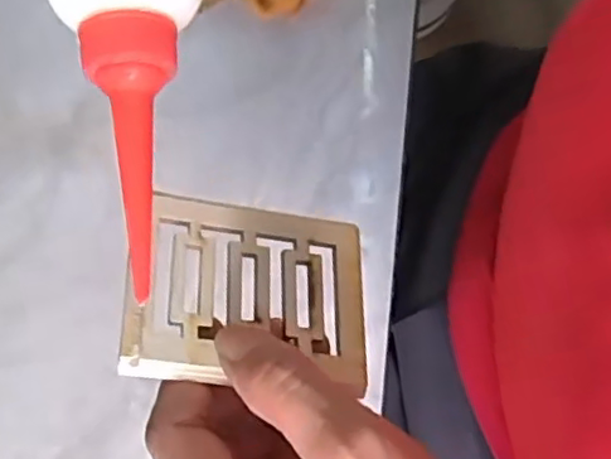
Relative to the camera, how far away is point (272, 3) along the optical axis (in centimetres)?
42.7

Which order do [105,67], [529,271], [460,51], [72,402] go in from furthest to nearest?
[460,51] → [72,402] → [529,271] → [105,67]

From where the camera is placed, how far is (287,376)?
0.211 m

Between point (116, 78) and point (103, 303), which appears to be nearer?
point (116, 78)

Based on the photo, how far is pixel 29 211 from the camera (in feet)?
1.326

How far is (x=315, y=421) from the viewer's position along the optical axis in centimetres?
20.5

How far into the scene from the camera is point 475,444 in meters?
0.386

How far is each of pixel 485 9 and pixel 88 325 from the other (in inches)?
38.94

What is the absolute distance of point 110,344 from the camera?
0.386m

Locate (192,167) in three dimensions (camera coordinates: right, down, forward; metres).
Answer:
(-0.063, -0.034, 0.422)

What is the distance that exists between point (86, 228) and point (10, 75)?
0.104 m

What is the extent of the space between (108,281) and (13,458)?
4.04 inches

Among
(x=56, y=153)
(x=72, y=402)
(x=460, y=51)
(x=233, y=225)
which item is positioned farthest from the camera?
(x=460, y=51)

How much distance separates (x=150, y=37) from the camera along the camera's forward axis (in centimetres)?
22.4

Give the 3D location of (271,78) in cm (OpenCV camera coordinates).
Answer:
(-2.0, -8.3, 43.3)

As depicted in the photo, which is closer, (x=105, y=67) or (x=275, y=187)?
(x=105, y=67)

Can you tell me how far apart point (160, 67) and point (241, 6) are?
8.70 inches

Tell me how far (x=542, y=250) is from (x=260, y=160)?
190 millimetres

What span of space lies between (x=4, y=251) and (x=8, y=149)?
0.059m

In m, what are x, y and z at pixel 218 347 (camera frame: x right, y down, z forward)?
(-0.027, 0.036, 0.230)

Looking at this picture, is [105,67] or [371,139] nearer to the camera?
[105,67]

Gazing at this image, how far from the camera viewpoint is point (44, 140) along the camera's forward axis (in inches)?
16.46

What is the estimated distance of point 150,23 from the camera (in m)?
0.224
